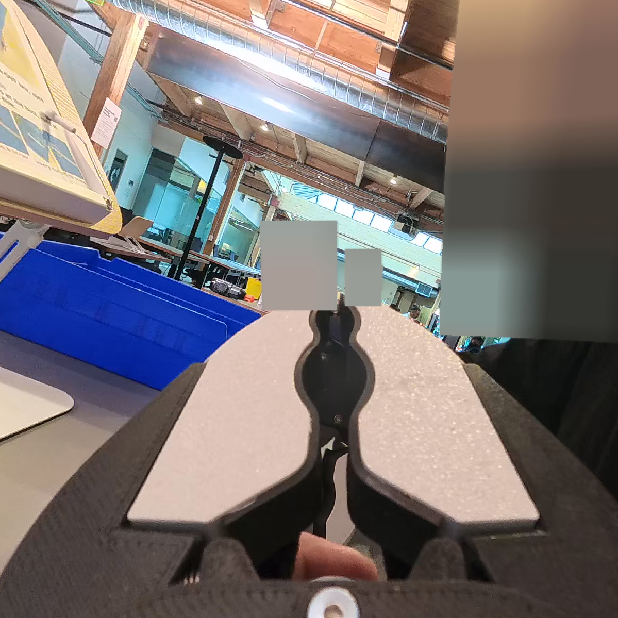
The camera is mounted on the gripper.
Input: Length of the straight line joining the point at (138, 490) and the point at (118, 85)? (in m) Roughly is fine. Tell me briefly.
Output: As the crow flies, the point at (138, 490) to the point at (118, 85) is 5.1 m.
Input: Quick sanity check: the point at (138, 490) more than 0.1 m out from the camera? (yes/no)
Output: No
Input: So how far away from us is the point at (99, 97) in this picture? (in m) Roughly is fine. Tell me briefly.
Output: In this image, the depth of the point at (99, 97) is roughly 4.2 m.
